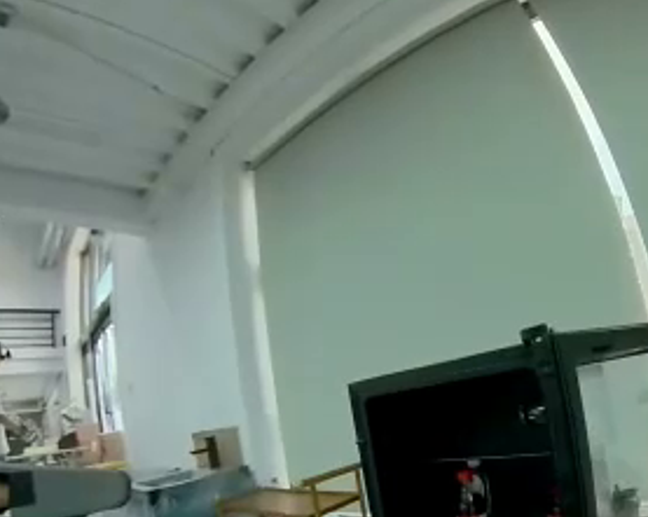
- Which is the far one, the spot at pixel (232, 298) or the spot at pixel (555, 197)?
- The spot at pixel (232, 298) is the more distant one.
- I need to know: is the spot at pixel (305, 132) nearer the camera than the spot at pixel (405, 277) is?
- No
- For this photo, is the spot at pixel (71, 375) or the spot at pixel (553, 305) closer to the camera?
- Looks like the spot at pixel (553, 305).
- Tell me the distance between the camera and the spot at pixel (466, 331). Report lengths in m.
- Roughly 1.2 m from the viewpoint.
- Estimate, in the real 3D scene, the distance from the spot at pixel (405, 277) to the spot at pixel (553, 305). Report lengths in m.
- About 0.6 m.
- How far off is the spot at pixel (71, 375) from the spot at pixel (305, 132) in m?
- I'd say 5.8 m.
